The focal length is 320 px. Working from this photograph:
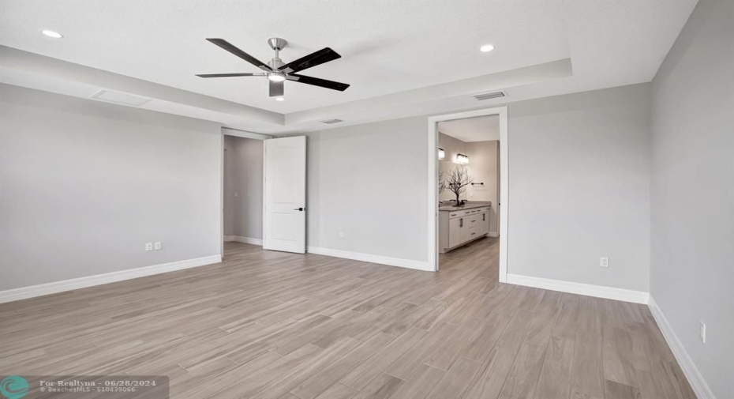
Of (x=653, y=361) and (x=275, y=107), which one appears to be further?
(x=275, y=107)

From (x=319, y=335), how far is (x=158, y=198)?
3668 millimetres

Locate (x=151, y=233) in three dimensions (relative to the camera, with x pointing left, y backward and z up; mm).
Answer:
(3219, -4801, -508)

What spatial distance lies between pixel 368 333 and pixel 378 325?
193 millimetres

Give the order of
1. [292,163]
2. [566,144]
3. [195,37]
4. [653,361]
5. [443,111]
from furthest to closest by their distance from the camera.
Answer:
1. [292,163]
2. [443,111]
3. [566,144]
4. [195,37]
5. [653,361]

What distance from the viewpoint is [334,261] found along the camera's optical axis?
18.6 ft

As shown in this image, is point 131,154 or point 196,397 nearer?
point 196,397

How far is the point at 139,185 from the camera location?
4664 millimetres

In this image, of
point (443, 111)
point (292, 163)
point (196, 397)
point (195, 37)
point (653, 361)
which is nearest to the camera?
point (196, 397)

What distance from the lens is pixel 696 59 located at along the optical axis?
2066 millimetres

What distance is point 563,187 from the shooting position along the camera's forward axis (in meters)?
3.96

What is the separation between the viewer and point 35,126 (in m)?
3.79

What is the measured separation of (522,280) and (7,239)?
20.2ft

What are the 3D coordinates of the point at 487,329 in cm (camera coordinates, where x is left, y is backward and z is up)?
(-108, -288, -117)

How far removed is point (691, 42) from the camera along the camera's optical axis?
2.15 metres

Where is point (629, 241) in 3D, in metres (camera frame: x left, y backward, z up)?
(-2.93, -3.58, -0.47)

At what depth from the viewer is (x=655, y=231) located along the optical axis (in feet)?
10.6

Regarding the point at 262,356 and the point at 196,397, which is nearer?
the point at 196,397

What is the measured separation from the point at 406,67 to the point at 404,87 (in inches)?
28.6

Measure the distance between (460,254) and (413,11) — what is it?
193 inches

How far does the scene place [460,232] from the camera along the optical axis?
6730 mm

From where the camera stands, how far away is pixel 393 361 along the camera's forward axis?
234 cm

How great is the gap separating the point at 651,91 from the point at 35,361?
5977mm
